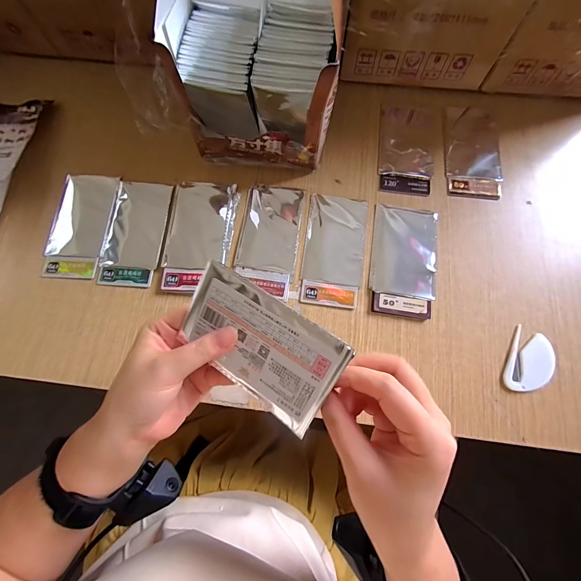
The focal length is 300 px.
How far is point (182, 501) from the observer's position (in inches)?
14.74

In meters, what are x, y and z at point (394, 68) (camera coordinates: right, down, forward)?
(0.145, -0.309, 0.415)

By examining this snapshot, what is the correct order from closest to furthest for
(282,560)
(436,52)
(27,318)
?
(282,560) < (27,318) < (436,52)

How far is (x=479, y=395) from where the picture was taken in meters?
0.325

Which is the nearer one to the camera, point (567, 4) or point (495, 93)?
point (567, 4)

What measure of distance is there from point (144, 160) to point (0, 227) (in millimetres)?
196

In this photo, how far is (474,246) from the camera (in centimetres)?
37.4

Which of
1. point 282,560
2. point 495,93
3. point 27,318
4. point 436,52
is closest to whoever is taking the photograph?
point 282,560

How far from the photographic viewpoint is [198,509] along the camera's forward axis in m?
0.357

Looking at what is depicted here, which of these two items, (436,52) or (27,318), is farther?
(436,52)

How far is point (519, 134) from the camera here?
420mm

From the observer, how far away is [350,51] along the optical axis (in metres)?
0.403

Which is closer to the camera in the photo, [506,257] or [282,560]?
[282,560]

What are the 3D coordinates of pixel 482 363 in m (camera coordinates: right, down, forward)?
(0.213, 0.081, 0.334)

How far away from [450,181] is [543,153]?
0.467ft

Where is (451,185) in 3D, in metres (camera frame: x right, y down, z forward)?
(0.213, -0.140, 0.396)

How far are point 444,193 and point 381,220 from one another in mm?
93

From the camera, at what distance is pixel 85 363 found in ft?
1.112

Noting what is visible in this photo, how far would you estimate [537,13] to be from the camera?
34.0cm

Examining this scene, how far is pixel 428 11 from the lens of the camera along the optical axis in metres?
0.350

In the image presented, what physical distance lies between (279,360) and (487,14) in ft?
1.512

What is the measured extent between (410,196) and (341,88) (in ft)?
0.661

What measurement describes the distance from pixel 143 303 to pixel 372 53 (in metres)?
0.440
